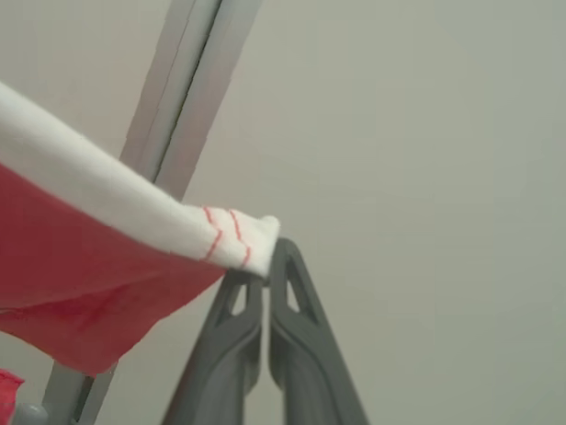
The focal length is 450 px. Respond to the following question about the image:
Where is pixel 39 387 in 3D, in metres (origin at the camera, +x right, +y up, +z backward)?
(-0.275, -0.199, -0.495)

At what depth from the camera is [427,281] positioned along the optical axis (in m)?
0.45

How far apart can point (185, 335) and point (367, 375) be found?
7.66 inches

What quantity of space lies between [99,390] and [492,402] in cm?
41.6

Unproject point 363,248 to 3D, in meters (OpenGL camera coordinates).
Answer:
(0.078, -0.036, -0.449)

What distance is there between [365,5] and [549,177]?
229mm

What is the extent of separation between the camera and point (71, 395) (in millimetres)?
504

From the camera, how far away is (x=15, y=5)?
1.370 feet

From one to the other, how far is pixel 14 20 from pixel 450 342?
1.751ft

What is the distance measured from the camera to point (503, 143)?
16.63 inches

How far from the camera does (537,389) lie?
0.47 metres

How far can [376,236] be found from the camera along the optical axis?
1.464 ft

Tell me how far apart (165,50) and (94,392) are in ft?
1.23

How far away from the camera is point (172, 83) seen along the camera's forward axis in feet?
1.41

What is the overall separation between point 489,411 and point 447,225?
0.20m

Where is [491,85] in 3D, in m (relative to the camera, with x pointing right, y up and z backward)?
(0.184, 0.113, -0.412)

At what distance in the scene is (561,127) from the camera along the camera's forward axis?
0.42 m

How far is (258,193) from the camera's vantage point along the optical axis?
0.44 metres
